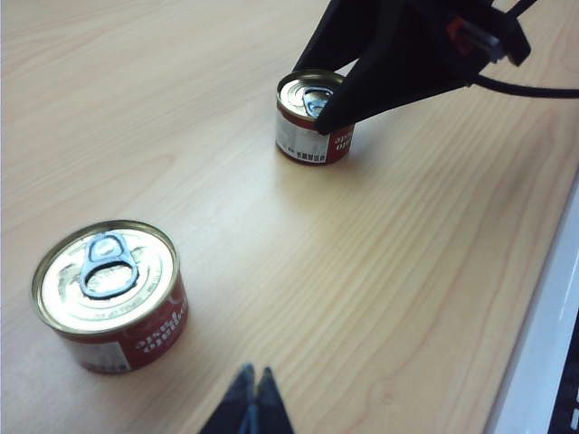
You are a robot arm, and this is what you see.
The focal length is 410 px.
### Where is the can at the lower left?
It is standing on the table.

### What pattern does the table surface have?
light wood grain

### teleop check: sideways distance from claw to the white edge strip at (543,344)?
123mm right

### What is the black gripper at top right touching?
a small red can

